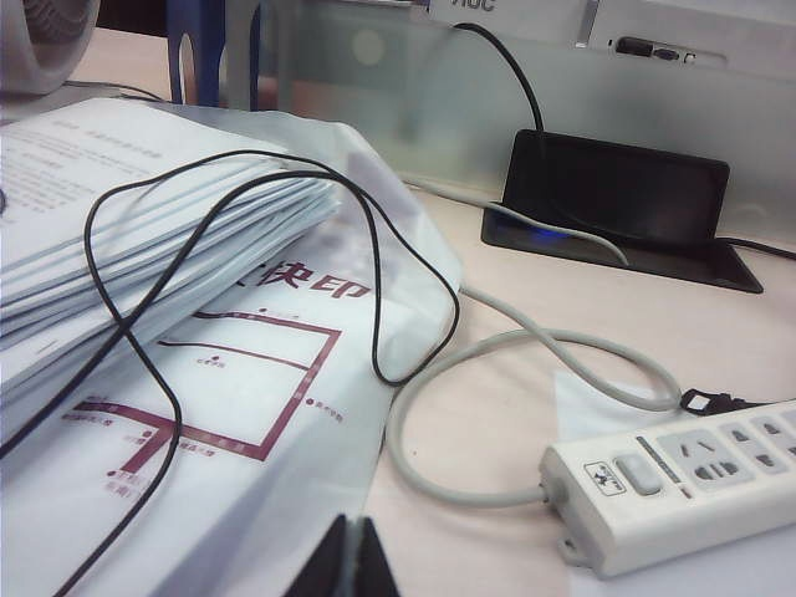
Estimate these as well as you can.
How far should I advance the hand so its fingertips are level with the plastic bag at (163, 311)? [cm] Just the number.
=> 19.5
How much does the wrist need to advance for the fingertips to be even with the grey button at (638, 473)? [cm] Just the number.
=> 12.8
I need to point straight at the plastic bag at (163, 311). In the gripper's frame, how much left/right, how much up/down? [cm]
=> 12.3 left / 7.2 down
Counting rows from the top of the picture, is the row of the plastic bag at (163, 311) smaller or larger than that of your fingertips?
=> smaller
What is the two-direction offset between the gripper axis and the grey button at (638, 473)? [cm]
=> 11.5 right / 11.9 down
